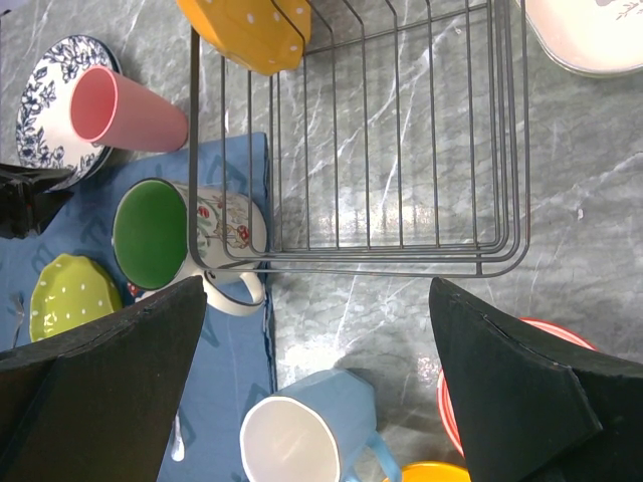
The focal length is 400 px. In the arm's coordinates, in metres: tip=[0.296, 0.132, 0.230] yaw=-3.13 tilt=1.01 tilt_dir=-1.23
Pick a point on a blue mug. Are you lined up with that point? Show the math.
Blue mug: at (306, 432)
Going straight down, the gripper lands at: (442, 272)
Error right in the image ≈ -0.095 m
Error up in the image ≈ -0.128 m
Image right, in the arm's axes = (cos(yaw), sin(yaw)) = (cos(-3.13), sin(-3.13)) = (-1.000, -0.012)
Image up, in the arm's axes = (-sin(yaw), cos(yaw)) = (0.012, -1.000)
Move = error right * image right + error up * image up = -0.095 * (-1.000, -0.012) + (-0.128) * (0.012, -1.000) = (0.093, 0.129) m
Target = tip + move = (0.296, 0.132) + (0.093, 0.129) = (0.389, 0.261) m
Distance to move = sqrt(0.093^2 + 0.129^2) = 0.159 m
Lined up (within 0.02 m)? 0.159 >= 0.02, so no
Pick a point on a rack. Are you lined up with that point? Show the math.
Rack: at (396, 128)
Going straight down, the gripper lands at: (442, 272)
Error right in the image ≈ -0.039 m
Error up in the image ≈ 0.133 m
Image right, in the arm's axes = (cos(yaw), sin(yaw)) = (cos(-3.13), sin(-3.13)) = (-1.000, -0.012)
Image up, in the arm's axes = (-sin(yaw), cos(yaw)) = (0.012, -1.000)
Move = error right * image right + error up * image up = -0.039 * (-1.000, -0.012) + 0.133 * (0.012, -1.000) = (0.041, -0.133) m
Target = tip + move = (0.296, 0.132) + (0.041, -0.133) = (0.337, -0.001) m
Distance to move = sqrt(0.041^2 + (-0.133)^2) = 0.139 m
Lined up (within 0.02 m)? 0.139 >= 0.02, so no
